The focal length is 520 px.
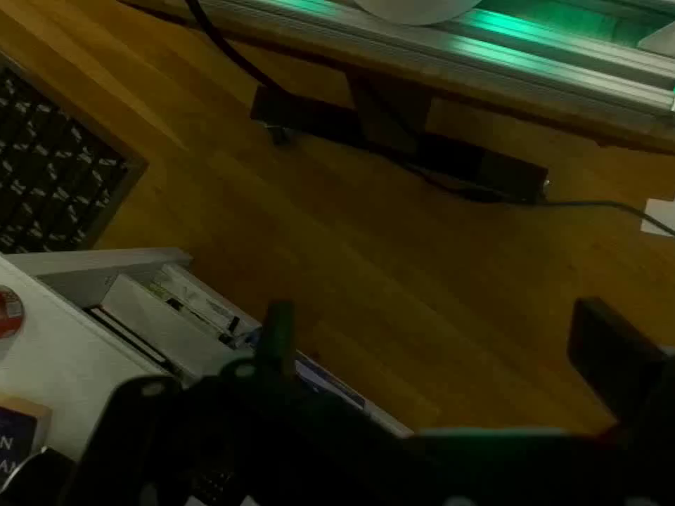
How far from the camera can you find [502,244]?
1149 mm

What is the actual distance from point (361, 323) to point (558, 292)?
444 mm

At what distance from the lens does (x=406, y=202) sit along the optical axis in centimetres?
117.0

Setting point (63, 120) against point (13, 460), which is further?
point (63, 120)

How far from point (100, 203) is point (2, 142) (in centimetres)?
33.4

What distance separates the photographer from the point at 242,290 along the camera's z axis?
4.019 ft

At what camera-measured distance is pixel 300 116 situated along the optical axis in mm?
1051

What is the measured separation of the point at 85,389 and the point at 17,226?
3.083 ft

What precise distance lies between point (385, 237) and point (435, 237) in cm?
11.2

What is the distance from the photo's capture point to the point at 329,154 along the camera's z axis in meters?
1.189

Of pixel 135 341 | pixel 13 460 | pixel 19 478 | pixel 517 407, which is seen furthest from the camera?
pixel 517 407

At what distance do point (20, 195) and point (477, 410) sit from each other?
4.152 ft

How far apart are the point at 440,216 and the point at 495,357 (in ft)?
1.113

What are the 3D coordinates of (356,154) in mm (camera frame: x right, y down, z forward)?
(44, -225, 1181)

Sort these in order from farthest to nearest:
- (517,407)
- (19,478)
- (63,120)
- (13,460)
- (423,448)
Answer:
1. (63,120)
2. (517,407)
3. (13,460)
4. (19,478)
5. (423,448)

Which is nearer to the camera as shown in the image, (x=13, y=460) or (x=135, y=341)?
(x=13, y=460)

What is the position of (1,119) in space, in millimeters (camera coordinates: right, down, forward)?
(-881, -351, 1358)

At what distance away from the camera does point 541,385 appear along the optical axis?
114.5 centimetres

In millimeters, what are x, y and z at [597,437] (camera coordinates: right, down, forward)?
(570, 406, 1130)

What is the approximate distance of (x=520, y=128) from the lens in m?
1.141

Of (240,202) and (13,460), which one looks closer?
(13,460)

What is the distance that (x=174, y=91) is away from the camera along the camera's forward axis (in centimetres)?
124.5

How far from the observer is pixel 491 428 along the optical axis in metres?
1.160
